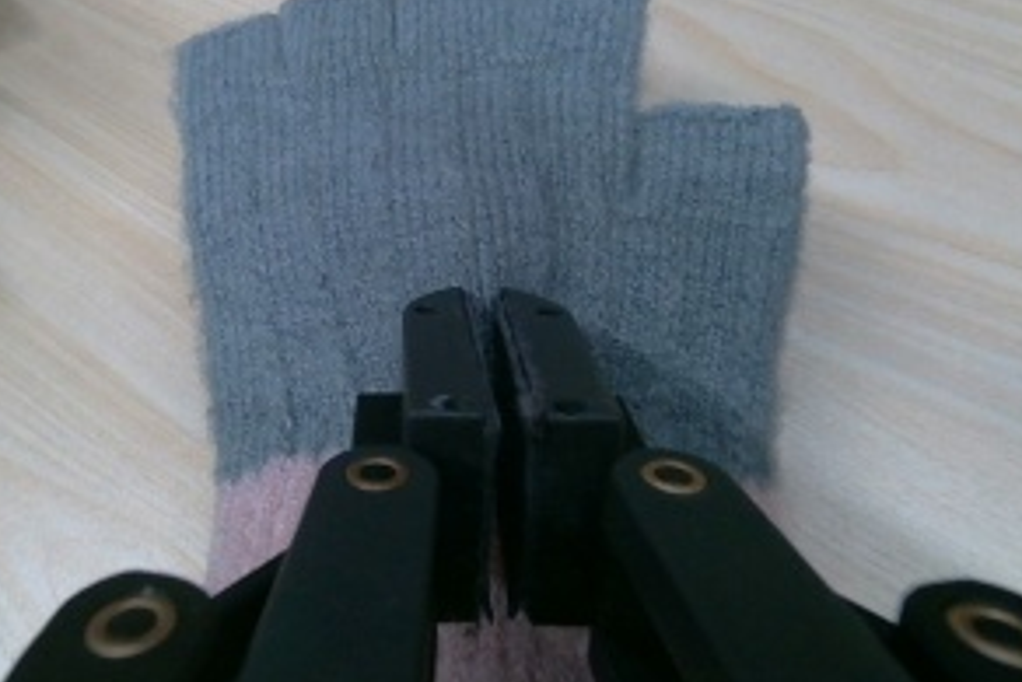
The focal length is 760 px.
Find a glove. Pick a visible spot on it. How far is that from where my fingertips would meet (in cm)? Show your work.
Where the fingertips would meet: pixel (465, 337), depth ~ 11.2 cm
Glove: pixel (488, 173), depth ~ 12.8 cm
Forward = object depth - fingertip depth = 12.8 - 11.2 = 1.6 cm
Right of the fingertips ~ 0.5 cm
Down from the fingertips ~ -2.7 cm
Total distance = sqrt(forward**2 + right**2 + down**2) = sqrt(1.6**2 + 0.5**2 + (-2.7)**2) = 3.2 cm
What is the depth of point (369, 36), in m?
0.148
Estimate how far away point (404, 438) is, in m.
0.076
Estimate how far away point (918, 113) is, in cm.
16.8
